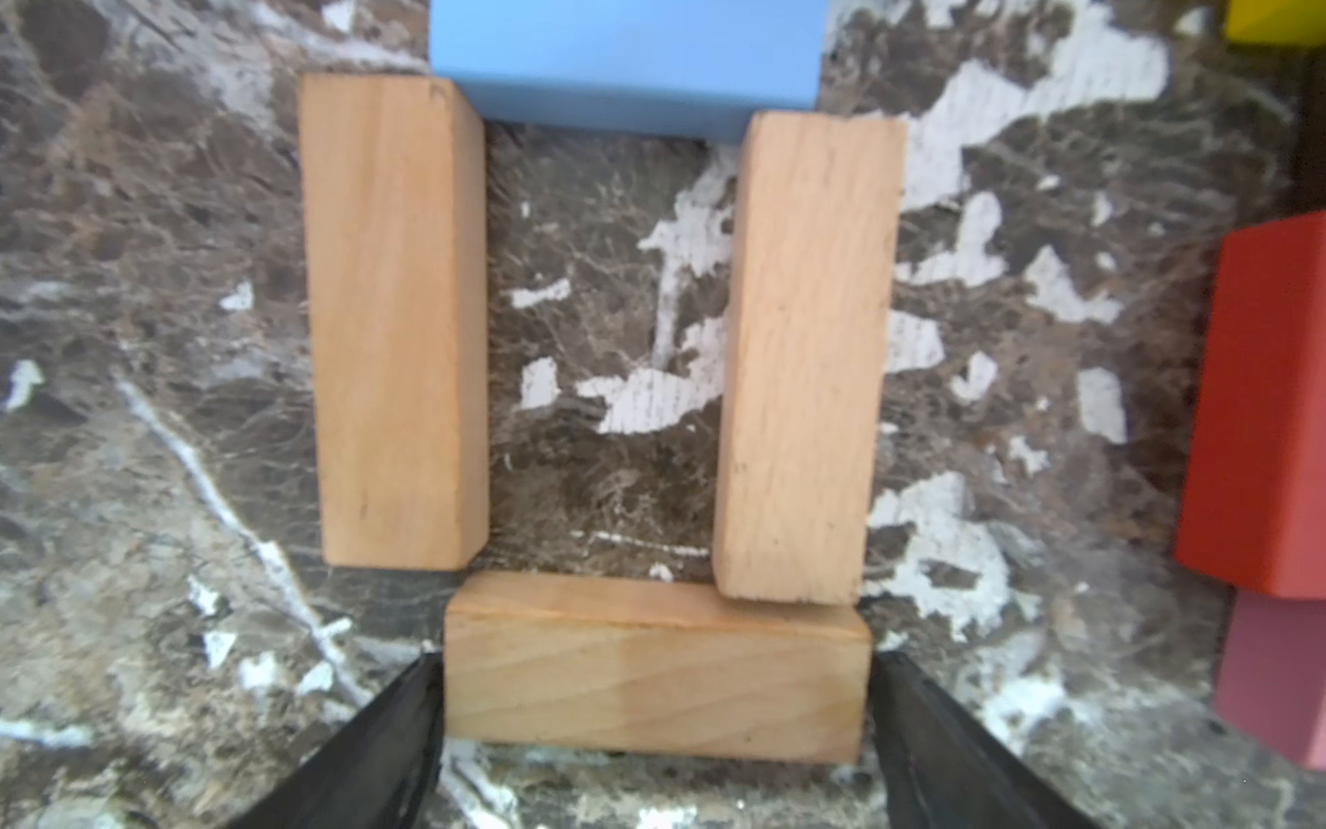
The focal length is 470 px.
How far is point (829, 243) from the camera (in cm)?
7.5
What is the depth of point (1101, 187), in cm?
8.7
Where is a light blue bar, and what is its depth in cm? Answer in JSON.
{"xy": [623, 57], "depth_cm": 7.2}
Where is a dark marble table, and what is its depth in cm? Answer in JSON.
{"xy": [179, 430], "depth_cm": 9.3}
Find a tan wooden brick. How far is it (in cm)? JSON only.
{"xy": [654, 689], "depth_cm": 8.5}
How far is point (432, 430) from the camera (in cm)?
7.8
